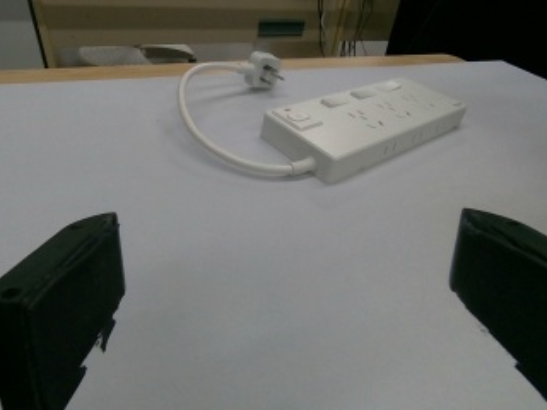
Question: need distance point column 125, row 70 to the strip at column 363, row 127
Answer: 32 cm

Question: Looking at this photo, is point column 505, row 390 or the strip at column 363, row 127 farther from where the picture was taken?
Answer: The strip at column 363, row 127

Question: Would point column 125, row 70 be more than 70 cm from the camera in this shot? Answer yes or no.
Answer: No

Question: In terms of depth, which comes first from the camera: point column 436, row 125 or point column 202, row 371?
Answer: Point column 202, row 371

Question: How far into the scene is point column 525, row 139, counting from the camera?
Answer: 41 cm

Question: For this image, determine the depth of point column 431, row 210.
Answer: 29 cm

